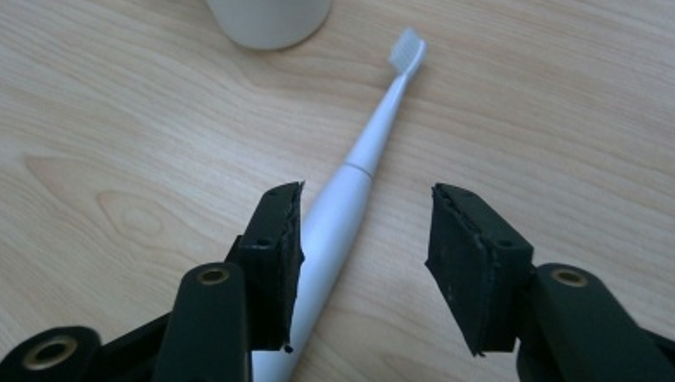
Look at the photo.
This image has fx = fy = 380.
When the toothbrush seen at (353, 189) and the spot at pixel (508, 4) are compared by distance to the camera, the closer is the toothbrush seen at (353, 189).
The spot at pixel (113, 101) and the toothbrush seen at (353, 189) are 158 millimetres apart.
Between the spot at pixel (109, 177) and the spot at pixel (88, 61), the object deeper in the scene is the spot at pixel (88, 61).
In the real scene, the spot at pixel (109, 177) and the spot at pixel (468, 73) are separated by 200 millimetres, point to point.
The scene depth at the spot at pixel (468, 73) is 199 millimetres.
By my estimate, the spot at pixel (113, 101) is 219 millimetres from the camera.
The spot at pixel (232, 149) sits 198 millimetres from the camera.
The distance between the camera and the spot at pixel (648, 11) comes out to 200 millimetres.
